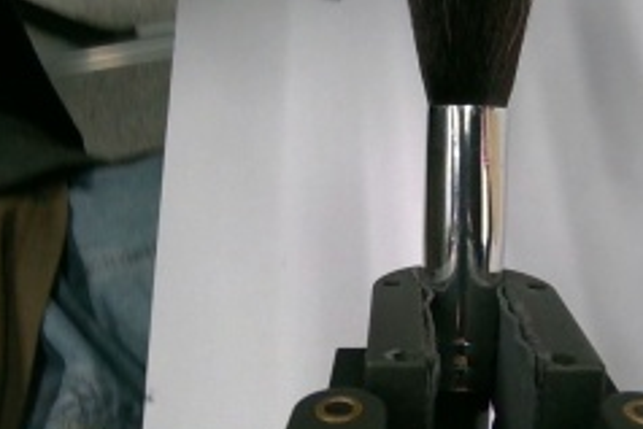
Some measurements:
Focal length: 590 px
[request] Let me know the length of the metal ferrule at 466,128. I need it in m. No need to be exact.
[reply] 0.04 m.
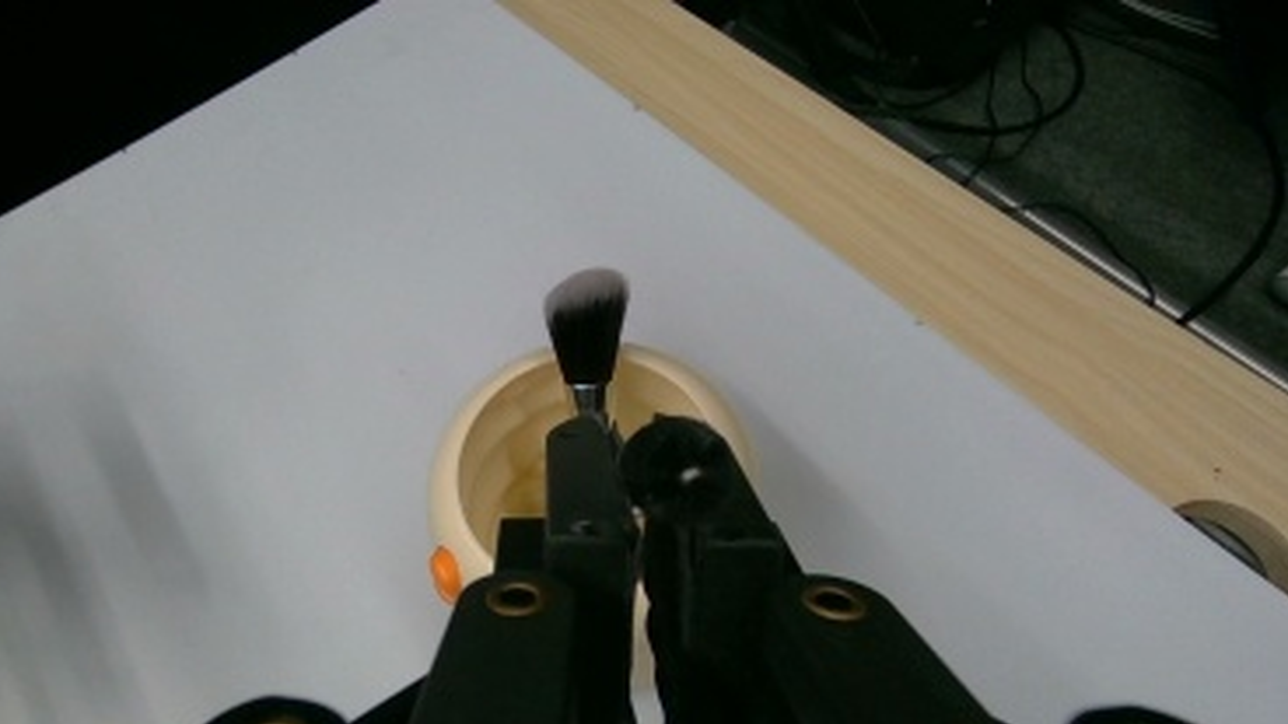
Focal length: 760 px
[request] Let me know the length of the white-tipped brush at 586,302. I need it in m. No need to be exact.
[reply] 0.04 m.
